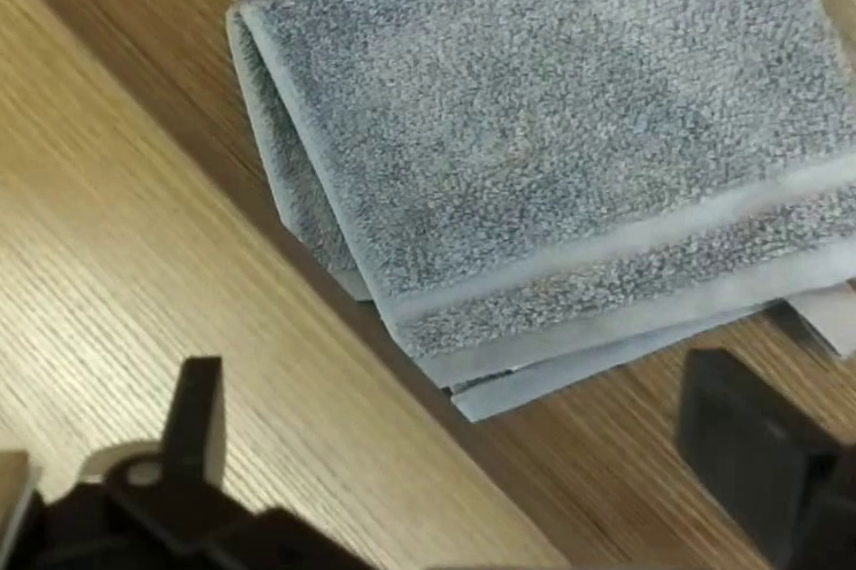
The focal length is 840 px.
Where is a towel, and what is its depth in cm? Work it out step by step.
Location: (565, 139)
Edges: (275, 201), (829, 23)
Apparent span = √((829 - 275)² + (201 - 23)²) = 582 px
Physical span ≈ 20.3 cm
Depth = focal length × physical span / apparent span = 840 × 20.3 / 582 = 29.3 cm
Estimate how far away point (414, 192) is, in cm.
32.2
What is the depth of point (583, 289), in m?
0.308
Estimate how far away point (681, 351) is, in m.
0.317
